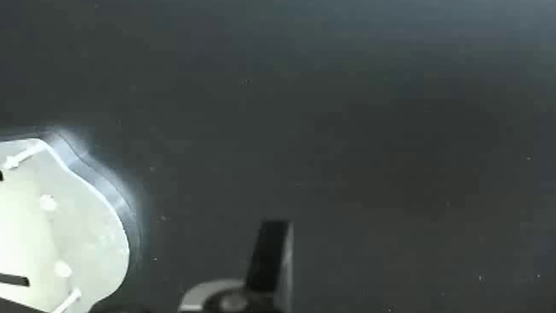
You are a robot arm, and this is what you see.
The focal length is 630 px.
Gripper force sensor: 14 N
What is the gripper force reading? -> The gripper force reading is 14 N.
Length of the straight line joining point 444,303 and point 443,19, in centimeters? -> 23.6 centimeters.
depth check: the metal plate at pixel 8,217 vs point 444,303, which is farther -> The metal plate at pixel 8,217.
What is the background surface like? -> Smooth, dark grey surface
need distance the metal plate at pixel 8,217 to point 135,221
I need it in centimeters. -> 13.9 centimeters.
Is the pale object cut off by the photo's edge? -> Yes, it is cut off.
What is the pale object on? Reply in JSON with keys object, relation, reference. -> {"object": "pale object with a wavy edge", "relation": "on", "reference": "dark surface"}
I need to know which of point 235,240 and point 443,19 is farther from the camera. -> Point 235,240.
